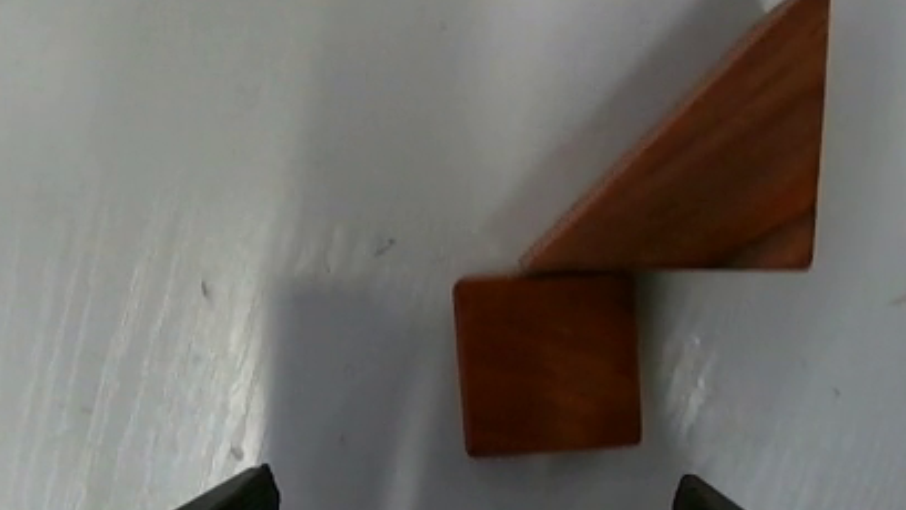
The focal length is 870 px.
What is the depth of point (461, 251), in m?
0.154
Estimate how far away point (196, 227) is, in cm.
15.2
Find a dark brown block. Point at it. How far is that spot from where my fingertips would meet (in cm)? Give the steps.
Where the fingertips would meet: pixel (469, 488), depth ~ 14.9 cm
Dark brown block: pixel (548, 355), depth ~ 14.2 cm
Ahead = object depth - fingertip depth = 14.2 - 14.9 = -0.7 cm
Right of the fingertips ~ 1.3 cm
Down from the fingertips ~ -2.2 cm
Total distance = sqrt(ahead**2 + right**2 + down**2) = sqrt((-0.7)**2 + 1.3**2 + (-2.2)**2) = 2.6 cm
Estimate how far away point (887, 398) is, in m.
0.160
